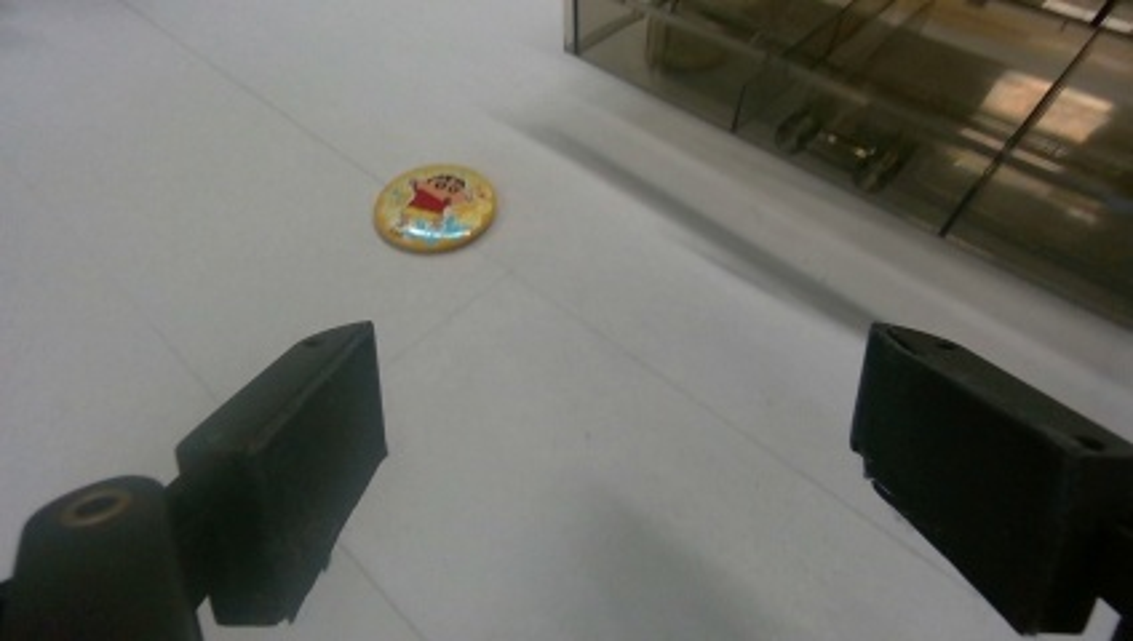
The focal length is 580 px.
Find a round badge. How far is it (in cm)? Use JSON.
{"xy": [434, 206], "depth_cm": 20.7}
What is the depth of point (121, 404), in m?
0.16
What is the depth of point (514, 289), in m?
0.19
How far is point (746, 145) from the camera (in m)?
0.25
